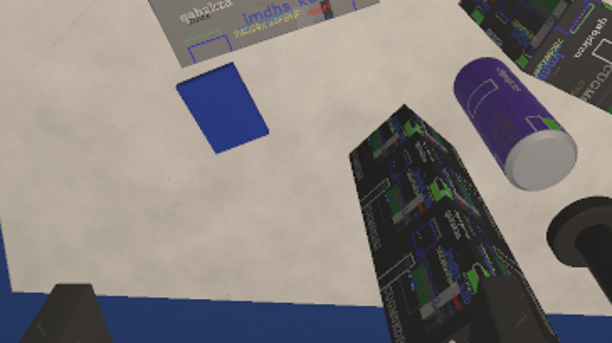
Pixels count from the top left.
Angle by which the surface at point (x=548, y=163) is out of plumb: 90°
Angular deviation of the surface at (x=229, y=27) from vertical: 90°
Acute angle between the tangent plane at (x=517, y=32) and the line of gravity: 0°
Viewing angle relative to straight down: 36°
